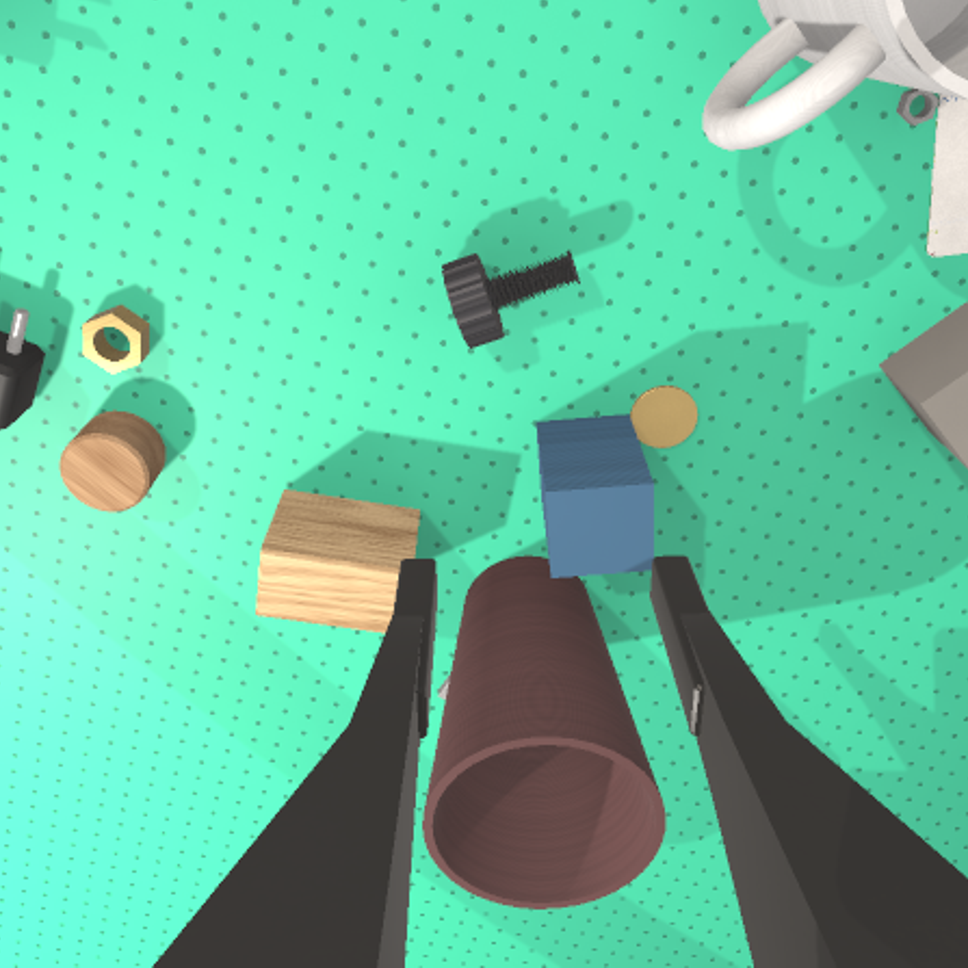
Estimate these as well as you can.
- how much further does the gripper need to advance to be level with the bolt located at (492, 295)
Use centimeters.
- Around 14.7 centimeters
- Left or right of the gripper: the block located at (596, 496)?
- Right
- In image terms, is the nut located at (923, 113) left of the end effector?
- No
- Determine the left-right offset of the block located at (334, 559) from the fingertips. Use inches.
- 2.4 inches left
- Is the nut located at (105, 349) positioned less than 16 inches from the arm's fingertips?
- Yes
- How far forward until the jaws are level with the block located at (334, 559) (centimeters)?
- Around 12.7 centimeters
